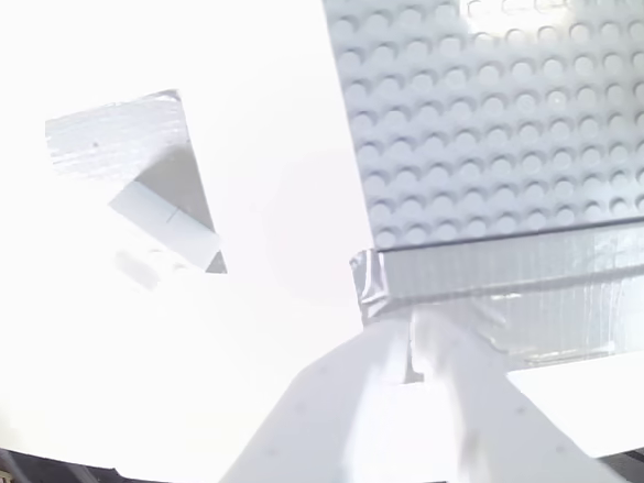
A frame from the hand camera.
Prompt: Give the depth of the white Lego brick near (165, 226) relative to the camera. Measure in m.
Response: 0.161 m

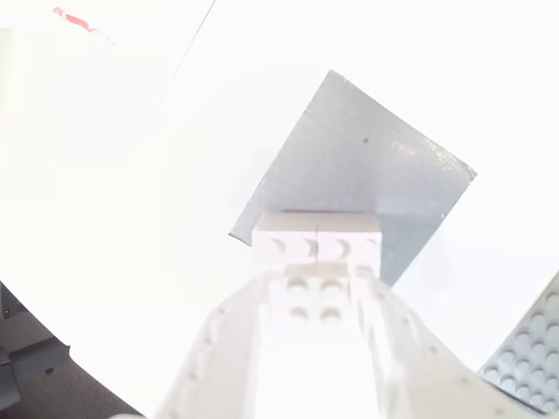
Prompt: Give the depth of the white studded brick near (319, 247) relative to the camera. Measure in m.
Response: 0.118 m

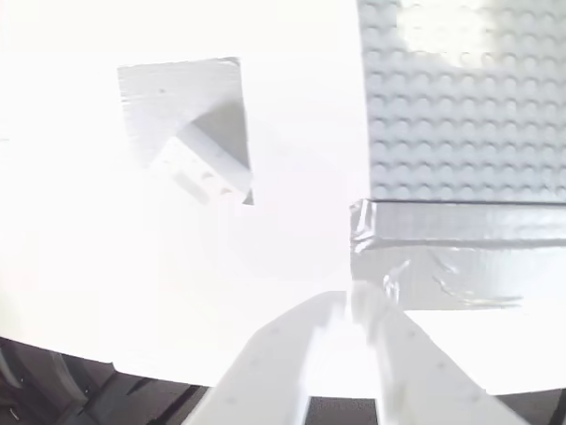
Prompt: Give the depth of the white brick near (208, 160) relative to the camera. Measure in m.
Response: 0.176 m

